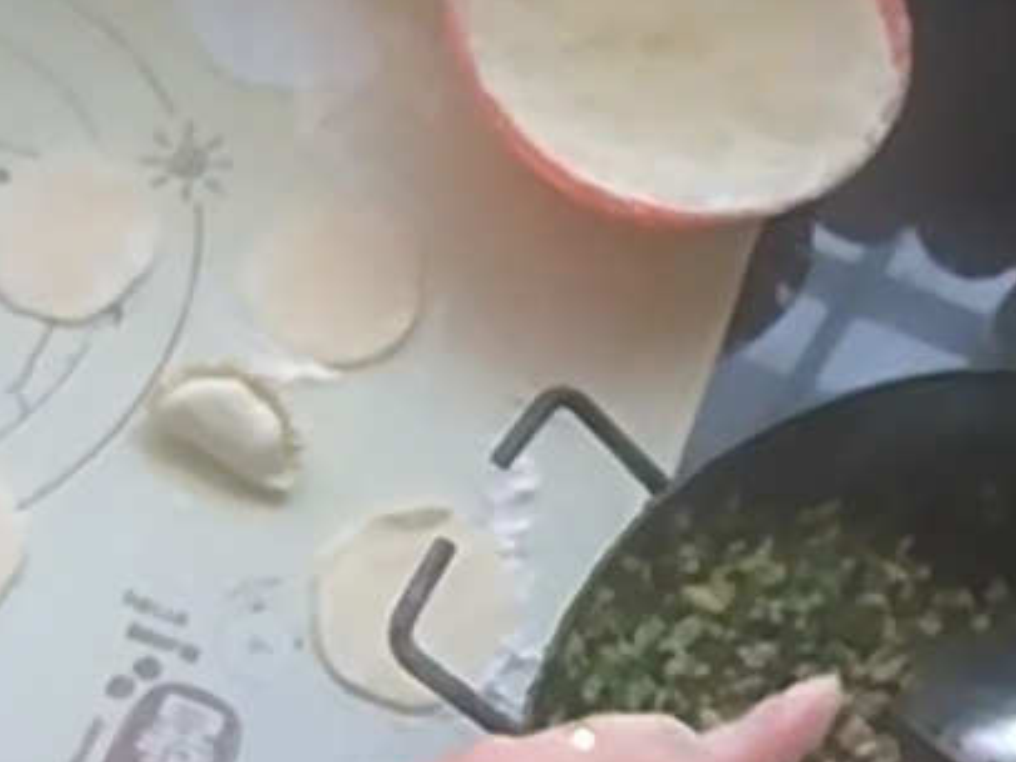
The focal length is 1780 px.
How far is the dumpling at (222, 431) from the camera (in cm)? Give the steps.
Endpoints: (162, 387), (300, 472)
Actual span ~ 5.6 cm
Apparent span = sqrt((300 - 162)**2 + (472 - 387)**2) = 162 px
Distance = focal length * actual span / apparent span = 1780 * 5.6 / 162 = 61.5 cm
